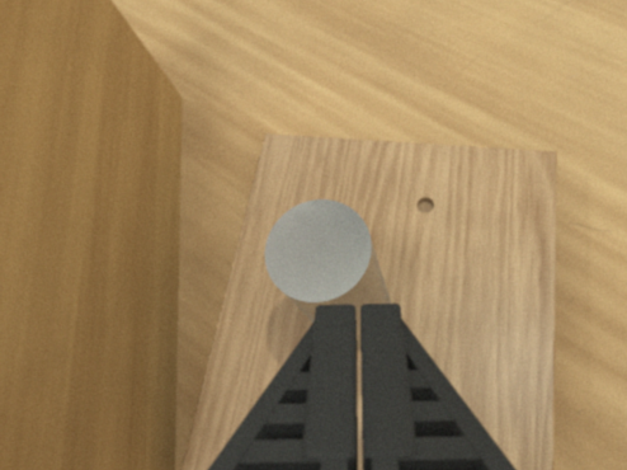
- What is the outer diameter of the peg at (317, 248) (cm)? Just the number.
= 2.3
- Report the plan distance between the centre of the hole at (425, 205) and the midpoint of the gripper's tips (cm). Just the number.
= 5.6
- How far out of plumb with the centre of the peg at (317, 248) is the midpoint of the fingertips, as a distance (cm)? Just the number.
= 2.3
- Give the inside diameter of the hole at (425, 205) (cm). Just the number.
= 0.6
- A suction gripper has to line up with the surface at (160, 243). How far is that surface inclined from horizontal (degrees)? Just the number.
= 90
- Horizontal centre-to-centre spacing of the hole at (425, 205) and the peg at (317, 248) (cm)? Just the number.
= 4.2
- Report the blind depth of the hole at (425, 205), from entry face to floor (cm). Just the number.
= 0.4
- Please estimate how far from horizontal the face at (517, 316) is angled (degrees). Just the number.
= 0
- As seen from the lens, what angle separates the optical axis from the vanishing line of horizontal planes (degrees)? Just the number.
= 66
